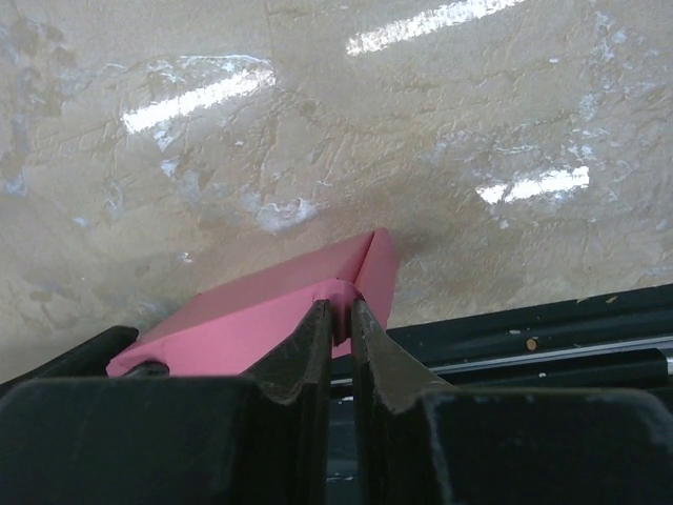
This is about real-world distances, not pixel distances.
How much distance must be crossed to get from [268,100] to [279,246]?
7.9cm

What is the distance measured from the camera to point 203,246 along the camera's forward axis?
0.247 metres

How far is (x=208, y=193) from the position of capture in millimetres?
234

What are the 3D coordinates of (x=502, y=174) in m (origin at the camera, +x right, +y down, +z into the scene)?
(0.076, -0.041, 0.201)

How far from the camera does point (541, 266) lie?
0.213 metres

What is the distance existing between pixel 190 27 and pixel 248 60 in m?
0.034

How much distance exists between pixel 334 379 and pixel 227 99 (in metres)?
0.178

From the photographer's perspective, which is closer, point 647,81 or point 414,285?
point 647,81

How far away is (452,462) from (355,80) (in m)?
0.194

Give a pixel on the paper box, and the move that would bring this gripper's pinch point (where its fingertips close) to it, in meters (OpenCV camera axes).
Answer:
[263, 305], offset (-0.031, 0.001, 0.015)

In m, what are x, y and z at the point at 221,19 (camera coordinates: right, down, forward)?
(-0.061, -0.117, 0.201)

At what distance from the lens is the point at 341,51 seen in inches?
7.69

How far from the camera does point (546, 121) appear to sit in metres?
0.189

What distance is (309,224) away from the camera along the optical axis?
22.9 centimetres

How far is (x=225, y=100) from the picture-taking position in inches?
8.44

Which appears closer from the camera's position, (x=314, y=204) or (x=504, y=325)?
(x=314, y=204)

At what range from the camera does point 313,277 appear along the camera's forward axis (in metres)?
0.170

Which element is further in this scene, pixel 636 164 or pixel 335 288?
pixel 636 164
